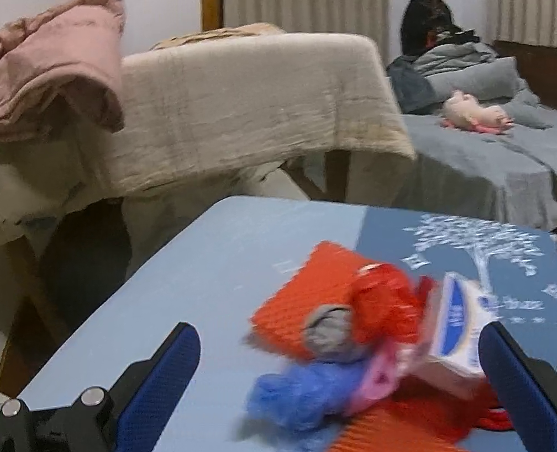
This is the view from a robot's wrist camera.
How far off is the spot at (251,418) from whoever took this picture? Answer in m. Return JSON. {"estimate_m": 0.244}
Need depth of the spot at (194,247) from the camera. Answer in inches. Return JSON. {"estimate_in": 19.4}
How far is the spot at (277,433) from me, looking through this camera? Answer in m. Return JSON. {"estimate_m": 0.227}
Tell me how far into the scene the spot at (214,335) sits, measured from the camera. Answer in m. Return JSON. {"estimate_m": 0.334}
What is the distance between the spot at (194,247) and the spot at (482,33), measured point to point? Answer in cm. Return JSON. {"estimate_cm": 351.3}
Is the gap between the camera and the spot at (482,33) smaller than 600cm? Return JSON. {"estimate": true}
